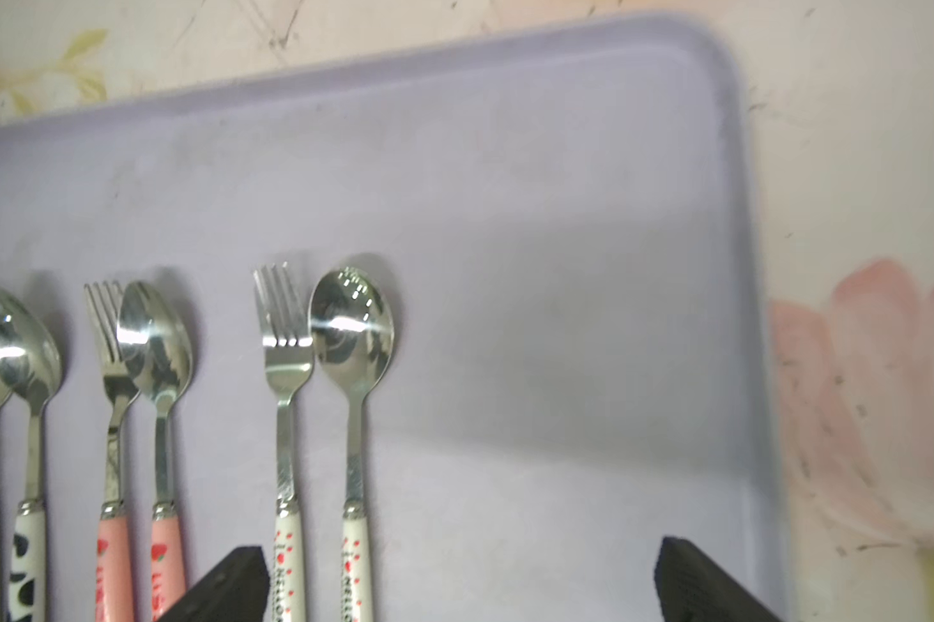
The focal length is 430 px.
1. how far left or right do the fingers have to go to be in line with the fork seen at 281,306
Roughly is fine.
left by 8 cm
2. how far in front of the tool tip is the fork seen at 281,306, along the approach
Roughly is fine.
~12 cm
